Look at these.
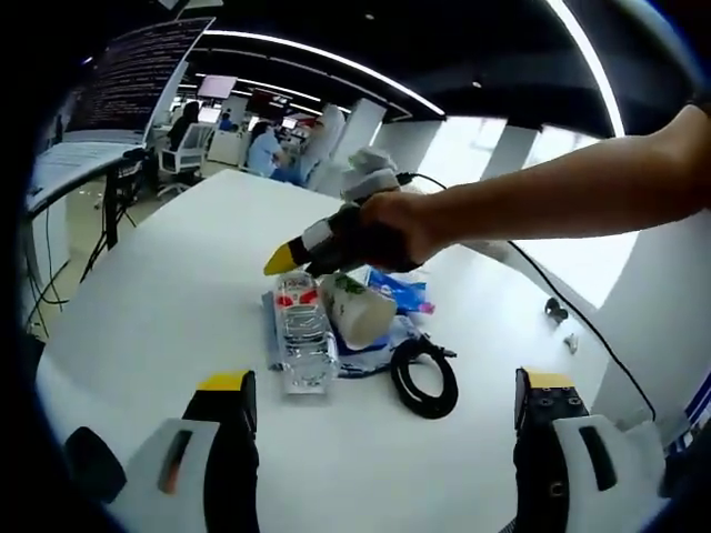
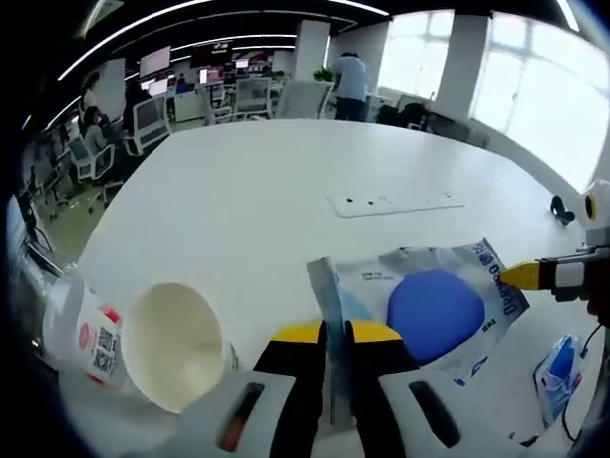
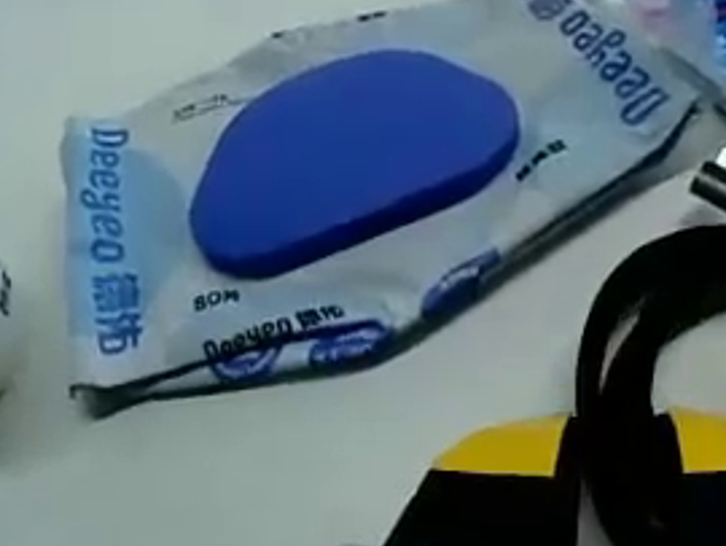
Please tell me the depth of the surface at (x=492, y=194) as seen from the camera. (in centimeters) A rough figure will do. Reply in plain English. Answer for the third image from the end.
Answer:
19 cm from the camera.
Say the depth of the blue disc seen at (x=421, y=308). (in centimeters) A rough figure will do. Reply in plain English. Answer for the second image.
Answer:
About 13 cm.
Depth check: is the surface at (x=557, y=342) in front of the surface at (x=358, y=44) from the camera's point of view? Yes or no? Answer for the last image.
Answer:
Yes.
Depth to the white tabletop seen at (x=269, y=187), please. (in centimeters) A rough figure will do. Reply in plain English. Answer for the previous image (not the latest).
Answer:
Maybe 34 cm.
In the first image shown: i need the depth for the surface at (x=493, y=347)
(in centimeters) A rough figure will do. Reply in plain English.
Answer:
The surface at (x=493, y=347) sits about 44 cm away.
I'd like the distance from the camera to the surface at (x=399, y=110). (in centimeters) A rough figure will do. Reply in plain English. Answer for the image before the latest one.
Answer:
Around 209 cm.
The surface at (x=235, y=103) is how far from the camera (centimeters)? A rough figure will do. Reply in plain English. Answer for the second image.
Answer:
Close to 224 cm.
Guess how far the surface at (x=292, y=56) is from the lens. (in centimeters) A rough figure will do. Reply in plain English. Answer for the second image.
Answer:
Maybe 402 cm.
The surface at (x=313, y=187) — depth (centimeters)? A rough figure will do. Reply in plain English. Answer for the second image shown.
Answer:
It's roughly 35 cm from the lens.
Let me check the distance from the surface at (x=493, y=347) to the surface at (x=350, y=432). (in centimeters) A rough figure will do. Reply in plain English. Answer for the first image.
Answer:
That's roughly 37 cm.
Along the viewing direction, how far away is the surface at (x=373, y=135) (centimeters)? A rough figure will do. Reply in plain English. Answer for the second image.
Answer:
64 cm, roughly.
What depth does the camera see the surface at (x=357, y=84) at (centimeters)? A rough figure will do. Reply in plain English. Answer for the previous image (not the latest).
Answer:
Roughly 222 cm from the viewpoint.
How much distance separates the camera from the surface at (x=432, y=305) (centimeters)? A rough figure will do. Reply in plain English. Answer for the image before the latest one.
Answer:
Roughly 13 cm.
